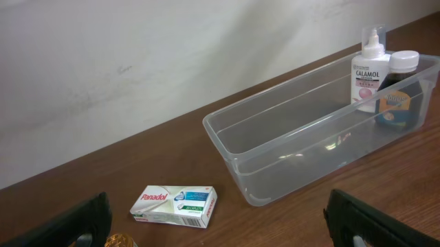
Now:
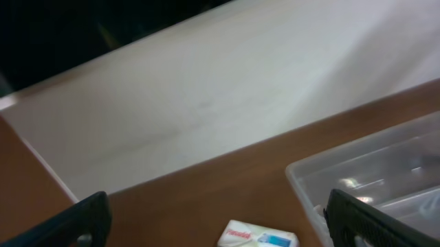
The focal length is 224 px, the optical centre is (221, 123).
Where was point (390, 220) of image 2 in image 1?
on the gripper
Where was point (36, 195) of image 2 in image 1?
out of view
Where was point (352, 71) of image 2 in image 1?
[271, 38]
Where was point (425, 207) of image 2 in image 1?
[327, 135]
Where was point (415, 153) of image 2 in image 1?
[322, 100]
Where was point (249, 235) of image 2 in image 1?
[165, 196]
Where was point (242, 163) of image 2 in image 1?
[166, 135]
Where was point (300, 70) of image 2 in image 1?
[221, 34]
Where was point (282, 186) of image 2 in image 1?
[205, 148]
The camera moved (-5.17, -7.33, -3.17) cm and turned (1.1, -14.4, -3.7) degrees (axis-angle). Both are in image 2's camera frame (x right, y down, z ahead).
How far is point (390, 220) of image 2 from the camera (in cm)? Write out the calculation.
Same point in image 1: it moves with the camera, so can't triangulate
Estimated depth ~ 6.6 cm
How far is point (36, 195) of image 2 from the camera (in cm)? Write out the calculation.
Same point in image 1: out of view, so can't triangulate
Estimated depth ~ 63.7 cm
